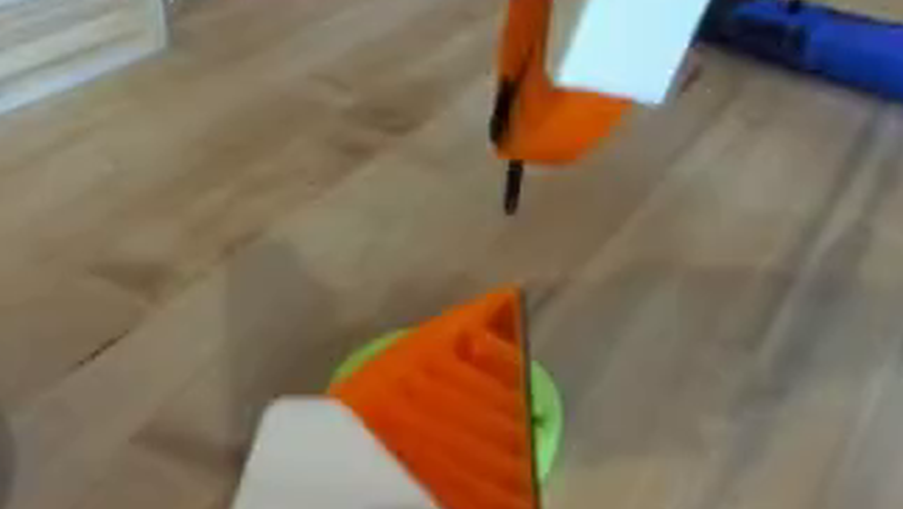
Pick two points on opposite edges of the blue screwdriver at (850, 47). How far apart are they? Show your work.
Physical size ≈ 4.3 cm
Endpoints: (843, 81), (857, 15)
Apparent size = √((857 − 843)² + (81 − 15)²) = 67 px
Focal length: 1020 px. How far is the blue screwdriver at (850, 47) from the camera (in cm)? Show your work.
Distance from the camera = focal length × physical size / apparent size = 1020 × 4.3 / 67 = 65.5 cm
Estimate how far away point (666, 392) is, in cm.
42.1
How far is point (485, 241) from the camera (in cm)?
49.5
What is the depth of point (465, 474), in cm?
11.9
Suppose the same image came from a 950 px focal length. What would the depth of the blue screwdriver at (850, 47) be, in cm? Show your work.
Distance from the camera = focal length × physical size / apparent size = 950 × 4.3 / 67 = 61.0 cm
